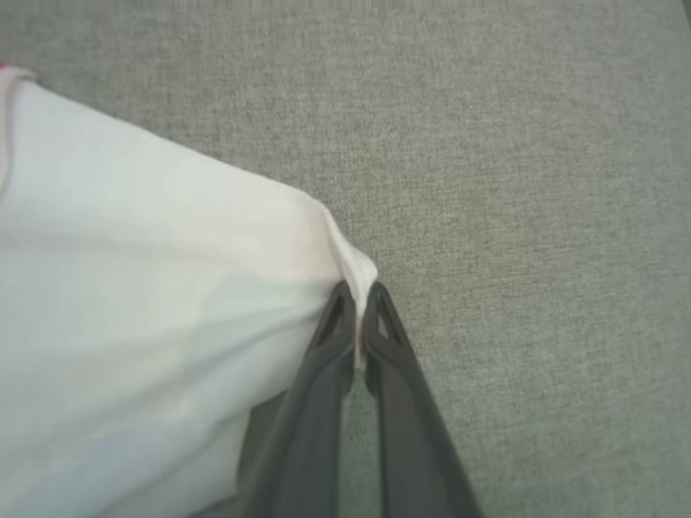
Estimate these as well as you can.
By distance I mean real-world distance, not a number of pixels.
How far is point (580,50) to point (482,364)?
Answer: The distance from point (580,50) to point (482,364) is 11.6 cm.
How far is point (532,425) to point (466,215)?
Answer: The distance from point (532,425) to point (466,215) is 6.4 cm.
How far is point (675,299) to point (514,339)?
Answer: The distance from point (675,299) to point (514,339) is 6.9 cm.
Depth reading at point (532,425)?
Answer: In camera coordinates, point (532,425) has a depth of 10.1 cm.
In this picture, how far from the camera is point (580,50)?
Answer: From the lens, point (580,50) is about 12.2 cm away.
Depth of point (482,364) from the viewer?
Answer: The distance from the camera to point (482,364) comes out to 9.9 cm.
